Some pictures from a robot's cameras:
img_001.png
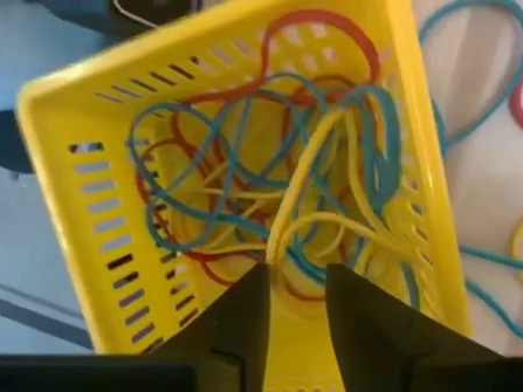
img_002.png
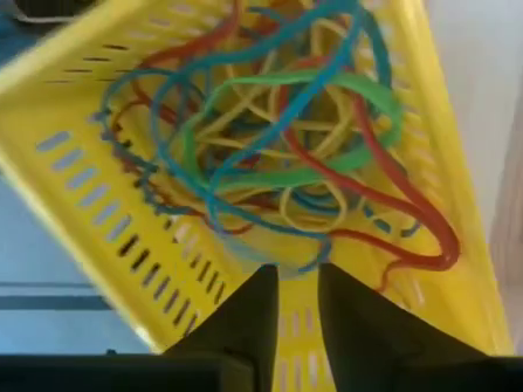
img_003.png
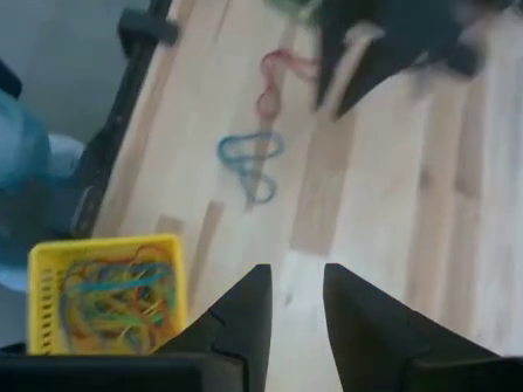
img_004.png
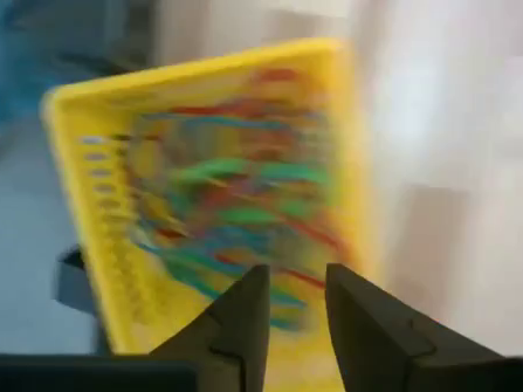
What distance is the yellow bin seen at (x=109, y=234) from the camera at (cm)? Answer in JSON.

{"estimate_cm": 16.3}

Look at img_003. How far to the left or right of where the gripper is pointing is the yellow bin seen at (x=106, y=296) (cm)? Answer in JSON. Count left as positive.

{"left_cm": 14.7}

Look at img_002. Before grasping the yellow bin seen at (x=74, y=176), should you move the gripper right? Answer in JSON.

{"estimate": false}

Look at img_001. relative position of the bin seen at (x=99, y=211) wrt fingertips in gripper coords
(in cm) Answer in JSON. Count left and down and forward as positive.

{"left_cm": 6.7, "down_cm": -1.0, "forward_cm": 2.7}

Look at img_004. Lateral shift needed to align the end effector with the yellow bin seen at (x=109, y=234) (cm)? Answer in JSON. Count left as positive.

{"left_cm": 7.7}

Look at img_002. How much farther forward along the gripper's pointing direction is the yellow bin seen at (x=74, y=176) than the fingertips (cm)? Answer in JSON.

{"estimate_cm": 2.5}

